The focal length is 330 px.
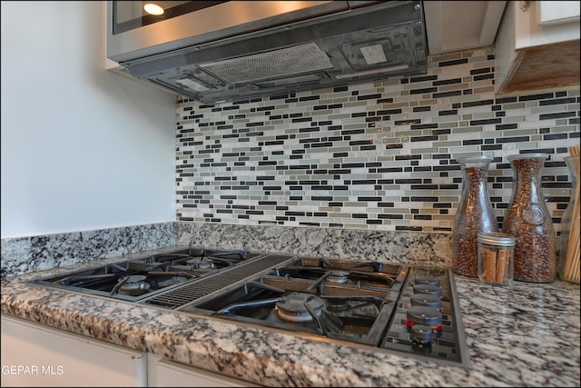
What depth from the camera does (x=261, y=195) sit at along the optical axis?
48.9 inches

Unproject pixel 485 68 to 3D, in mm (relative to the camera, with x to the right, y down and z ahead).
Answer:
(555, -357, 934)

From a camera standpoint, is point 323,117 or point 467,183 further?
point 323,117

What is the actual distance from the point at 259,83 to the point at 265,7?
0.34 meters

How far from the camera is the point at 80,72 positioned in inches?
41.3

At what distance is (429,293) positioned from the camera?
2.32 feet

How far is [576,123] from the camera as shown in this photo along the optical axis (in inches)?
32.7

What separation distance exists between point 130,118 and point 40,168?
0.37 m

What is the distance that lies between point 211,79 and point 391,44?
57 centimetres

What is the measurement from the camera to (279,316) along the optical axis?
65cm

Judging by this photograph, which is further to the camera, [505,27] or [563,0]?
[505,27]

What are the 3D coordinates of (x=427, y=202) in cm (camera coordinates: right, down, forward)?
(42, 2, 100)

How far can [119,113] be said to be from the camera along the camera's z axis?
118cm

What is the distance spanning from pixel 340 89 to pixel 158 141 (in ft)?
2.49

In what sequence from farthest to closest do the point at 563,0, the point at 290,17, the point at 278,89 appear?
the point at 278,89, the point at 290,17, the point at 563,0

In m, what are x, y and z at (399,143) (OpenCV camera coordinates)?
(0.34, -0.16, 1.03)

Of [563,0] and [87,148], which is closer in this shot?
[563,0]

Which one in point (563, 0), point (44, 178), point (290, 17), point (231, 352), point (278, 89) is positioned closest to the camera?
point (231, 352)

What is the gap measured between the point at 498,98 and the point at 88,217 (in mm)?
1305

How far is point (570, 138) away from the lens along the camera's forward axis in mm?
839

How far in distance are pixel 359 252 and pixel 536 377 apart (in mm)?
671

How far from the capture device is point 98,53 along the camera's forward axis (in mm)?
1103

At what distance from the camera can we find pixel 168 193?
4.53ft
